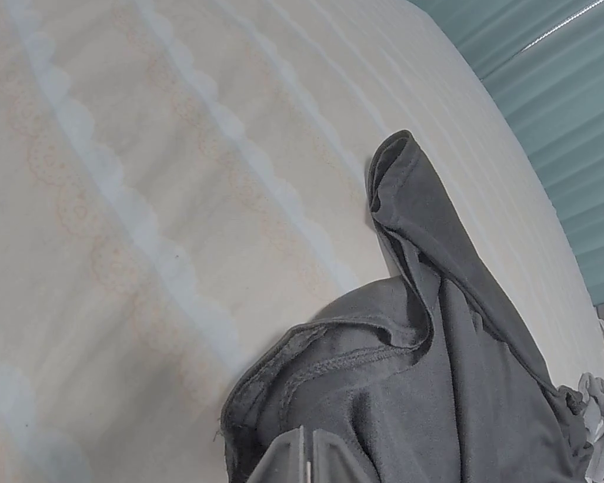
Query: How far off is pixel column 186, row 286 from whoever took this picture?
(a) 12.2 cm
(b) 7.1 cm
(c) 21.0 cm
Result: a
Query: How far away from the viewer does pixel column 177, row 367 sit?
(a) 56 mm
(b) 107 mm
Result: b
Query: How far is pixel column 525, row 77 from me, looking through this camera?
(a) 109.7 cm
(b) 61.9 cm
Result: a
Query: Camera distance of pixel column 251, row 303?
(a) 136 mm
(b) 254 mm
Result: a
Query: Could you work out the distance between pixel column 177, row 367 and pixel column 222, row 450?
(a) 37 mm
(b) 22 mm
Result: a
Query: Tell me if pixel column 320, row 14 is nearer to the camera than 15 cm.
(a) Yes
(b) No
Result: b
